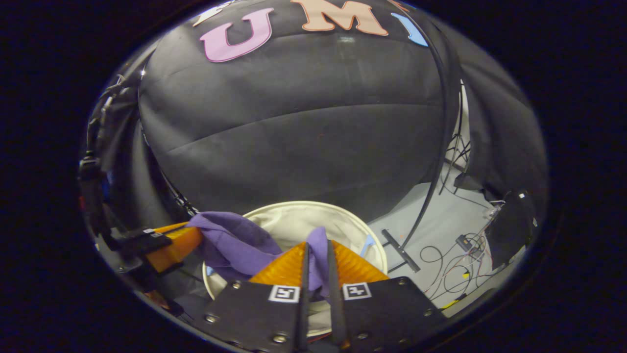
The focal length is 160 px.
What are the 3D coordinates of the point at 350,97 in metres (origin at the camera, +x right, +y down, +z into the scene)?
(0.118, -0.303, 0.436)

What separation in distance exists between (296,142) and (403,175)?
54.8 centimetres

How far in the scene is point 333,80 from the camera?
0.399 meters

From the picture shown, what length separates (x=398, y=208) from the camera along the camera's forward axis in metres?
1.054

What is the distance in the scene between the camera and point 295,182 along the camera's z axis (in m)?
0.587

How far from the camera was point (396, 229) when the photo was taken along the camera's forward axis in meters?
0.950

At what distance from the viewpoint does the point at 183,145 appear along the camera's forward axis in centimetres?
43.0

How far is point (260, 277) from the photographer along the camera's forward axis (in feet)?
0.268

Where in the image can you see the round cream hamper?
[294, 217]

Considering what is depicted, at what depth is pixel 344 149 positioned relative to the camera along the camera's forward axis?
0.541 meters

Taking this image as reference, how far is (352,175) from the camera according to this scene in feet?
2.027

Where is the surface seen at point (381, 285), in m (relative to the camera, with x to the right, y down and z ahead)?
(0.037, 0.065, 0.062)

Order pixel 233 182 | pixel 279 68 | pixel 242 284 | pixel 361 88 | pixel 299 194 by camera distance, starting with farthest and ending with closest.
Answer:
pixel 299 194 → pixel 233 182 → pixel 361 88 → pixel 279 68 → pixel 242 284

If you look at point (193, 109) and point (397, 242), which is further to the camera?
point (397, 242)

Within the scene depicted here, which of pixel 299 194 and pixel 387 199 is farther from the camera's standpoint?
pixel 387 199

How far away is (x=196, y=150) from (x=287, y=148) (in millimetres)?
351

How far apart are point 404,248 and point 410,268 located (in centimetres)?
17.8

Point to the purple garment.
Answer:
[235, 242]

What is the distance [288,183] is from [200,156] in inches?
14.29
